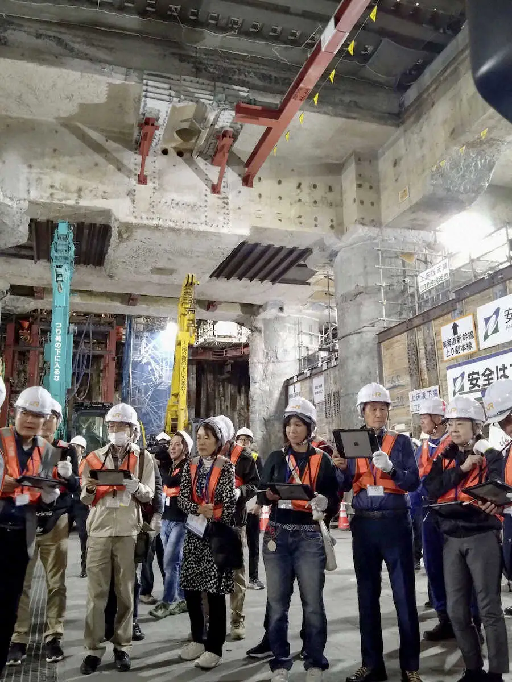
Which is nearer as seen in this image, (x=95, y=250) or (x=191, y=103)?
(x=191, y=103)

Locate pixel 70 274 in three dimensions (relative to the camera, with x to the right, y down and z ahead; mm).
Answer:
(-3591, -1281, 10453)

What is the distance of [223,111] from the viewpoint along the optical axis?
8.71 meters

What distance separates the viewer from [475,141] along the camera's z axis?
329 inches

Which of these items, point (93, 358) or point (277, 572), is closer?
point (277, 572)

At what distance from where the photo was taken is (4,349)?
23.4 meters

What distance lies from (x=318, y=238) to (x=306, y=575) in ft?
26.4

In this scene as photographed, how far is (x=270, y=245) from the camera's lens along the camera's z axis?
12578 mm

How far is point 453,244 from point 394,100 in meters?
5.24

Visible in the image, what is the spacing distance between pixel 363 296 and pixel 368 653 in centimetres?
735

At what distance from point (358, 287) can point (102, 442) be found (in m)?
9.31

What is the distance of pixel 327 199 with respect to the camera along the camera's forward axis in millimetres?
10945

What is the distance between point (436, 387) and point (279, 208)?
448cm

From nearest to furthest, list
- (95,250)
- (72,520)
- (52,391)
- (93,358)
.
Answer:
(72,520)
(52,391)
(95,250)
(93,358)

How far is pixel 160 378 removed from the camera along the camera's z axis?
25938mm

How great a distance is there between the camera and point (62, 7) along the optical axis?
26.8 feet

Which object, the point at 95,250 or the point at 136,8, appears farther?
the point at 95,250

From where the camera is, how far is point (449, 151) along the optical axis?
860 cm

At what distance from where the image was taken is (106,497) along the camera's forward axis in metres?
4.50

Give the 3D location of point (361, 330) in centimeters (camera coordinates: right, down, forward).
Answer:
(206, -21, 1056)

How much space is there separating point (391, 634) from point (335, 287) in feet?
24.4

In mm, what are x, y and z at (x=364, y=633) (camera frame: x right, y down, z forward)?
(800, 2164, 3990)

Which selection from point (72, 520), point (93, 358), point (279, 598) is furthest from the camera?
point (93, 358)
